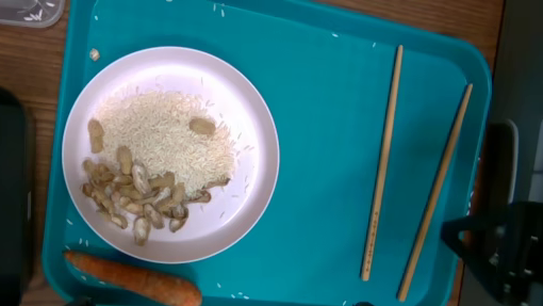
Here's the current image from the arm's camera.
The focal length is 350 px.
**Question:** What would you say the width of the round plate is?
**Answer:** ~7 inches

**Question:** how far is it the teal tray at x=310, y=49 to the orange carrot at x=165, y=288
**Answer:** ~10 inches

